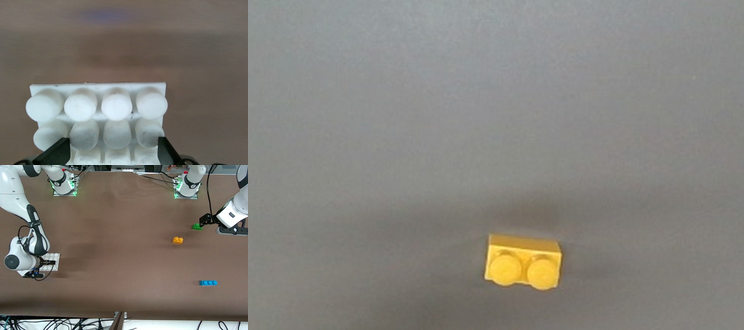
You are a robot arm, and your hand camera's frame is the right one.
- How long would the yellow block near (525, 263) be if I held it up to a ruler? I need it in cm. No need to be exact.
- approximately 6 centimetres
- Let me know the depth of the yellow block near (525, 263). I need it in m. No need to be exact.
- approximately 0.50 metres
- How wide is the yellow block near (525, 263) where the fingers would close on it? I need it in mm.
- approximately 40 millimetres
